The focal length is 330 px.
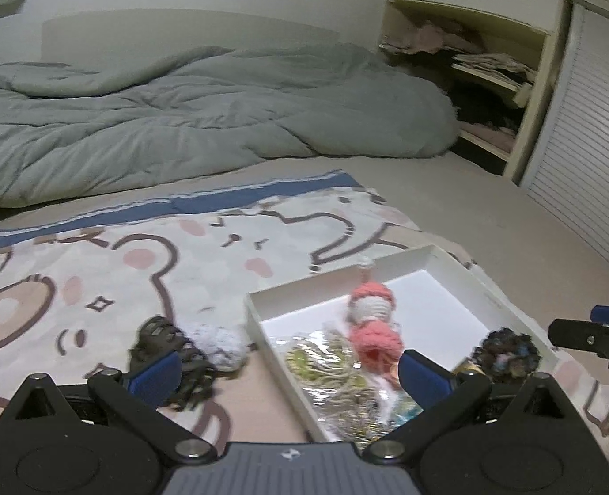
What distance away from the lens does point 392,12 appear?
1240mm

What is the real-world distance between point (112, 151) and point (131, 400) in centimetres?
64.3

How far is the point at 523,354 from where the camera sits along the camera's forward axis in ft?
1.015

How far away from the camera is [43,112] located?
1.768 ft

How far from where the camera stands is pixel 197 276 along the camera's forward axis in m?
0.415

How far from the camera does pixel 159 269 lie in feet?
1.337

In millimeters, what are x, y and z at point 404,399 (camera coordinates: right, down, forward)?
(98, 144, 285)

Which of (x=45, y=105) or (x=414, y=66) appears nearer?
(x=45, y=105)

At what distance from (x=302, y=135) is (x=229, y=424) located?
27.89 inches

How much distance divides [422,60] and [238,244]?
3.932ft

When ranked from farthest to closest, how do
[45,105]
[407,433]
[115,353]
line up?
[45,105] > [115,353] > [407,433]

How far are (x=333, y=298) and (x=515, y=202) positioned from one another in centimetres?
81.5

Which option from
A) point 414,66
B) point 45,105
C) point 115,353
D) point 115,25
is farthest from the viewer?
point 414,66

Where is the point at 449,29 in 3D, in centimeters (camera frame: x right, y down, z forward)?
(66.9, -101.4, 117.0)

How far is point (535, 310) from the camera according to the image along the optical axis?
1.627 feet

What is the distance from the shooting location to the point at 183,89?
793mm

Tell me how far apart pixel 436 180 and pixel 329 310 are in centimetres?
66.5

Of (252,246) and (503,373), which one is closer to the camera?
(503,373)

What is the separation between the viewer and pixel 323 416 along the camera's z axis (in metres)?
0.273

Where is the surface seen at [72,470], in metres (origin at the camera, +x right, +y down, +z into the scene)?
(-0.044, 0.041, 0.040)

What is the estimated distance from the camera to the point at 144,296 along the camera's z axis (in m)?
0.365

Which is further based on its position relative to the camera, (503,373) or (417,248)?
(417,248)

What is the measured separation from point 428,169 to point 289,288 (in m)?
0.779
